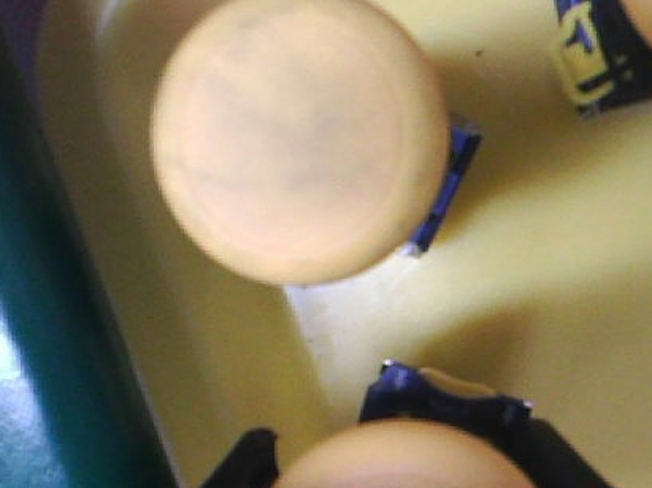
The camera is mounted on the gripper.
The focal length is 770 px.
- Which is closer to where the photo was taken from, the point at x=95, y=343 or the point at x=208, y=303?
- the point at x=95, y=343
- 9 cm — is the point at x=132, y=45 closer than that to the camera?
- no
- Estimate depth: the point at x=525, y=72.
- 16.9 cm
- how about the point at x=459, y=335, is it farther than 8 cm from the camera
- yes
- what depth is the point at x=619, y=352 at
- 16.7 cm
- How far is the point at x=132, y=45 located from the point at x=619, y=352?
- 12.1 cm
